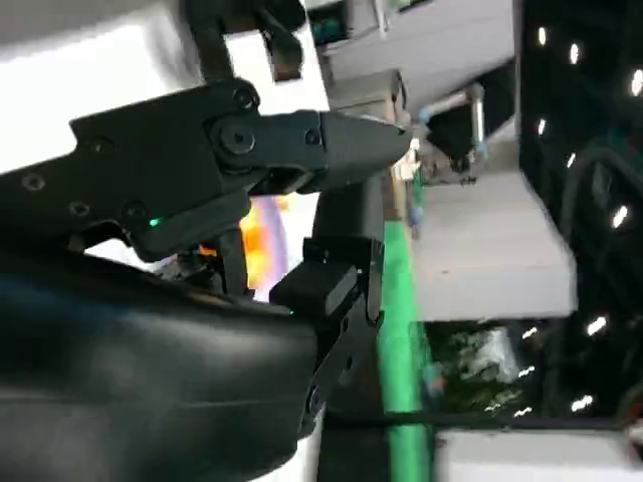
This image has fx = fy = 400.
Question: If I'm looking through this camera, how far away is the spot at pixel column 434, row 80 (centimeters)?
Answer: 284.6 cm

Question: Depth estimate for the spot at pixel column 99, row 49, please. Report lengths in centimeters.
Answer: 22.1 cm

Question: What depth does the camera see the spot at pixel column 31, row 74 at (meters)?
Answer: 0.182 m

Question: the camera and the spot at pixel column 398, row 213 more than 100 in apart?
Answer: nope

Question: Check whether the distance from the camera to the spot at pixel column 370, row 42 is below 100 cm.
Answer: nope

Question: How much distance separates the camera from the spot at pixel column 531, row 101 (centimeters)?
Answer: 364.1 cm

